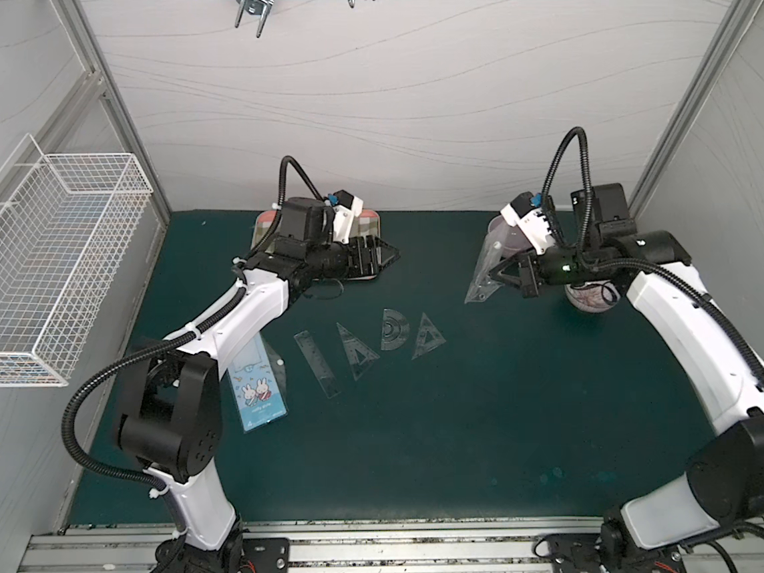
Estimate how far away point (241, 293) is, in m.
0.58
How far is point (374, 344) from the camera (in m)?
1.00
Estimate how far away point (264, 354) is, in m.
0.98
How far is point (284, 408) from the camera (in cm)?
90.7
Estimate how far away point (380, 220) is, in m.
1.21
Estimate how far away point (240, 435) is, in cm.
89.4
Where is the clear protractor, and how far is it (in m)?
(394, 328), 1.029 m
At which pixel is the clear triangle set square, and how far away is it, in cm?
(427, 344), 100.7 cm
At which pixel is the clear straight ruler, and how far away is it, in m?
(306, 343), 1.008 m
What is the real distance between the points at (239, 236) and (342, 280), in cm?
48.1
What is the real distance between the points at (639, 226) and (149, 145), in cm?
121.5
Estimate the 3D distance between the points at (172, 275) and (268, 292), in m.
0.60
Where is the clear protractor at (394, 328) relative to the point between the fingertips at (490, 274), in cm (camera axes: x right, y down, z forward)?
-15.0, 12.2, 23.6
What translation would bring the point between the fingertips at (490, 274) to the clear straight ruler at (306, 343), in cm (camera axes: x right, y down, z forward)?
-33.3, 14.9, 21.5
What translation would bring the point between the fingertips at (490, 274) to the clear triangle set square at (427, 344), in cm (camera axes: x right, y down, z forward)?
-8.2, 15.2, 21.4
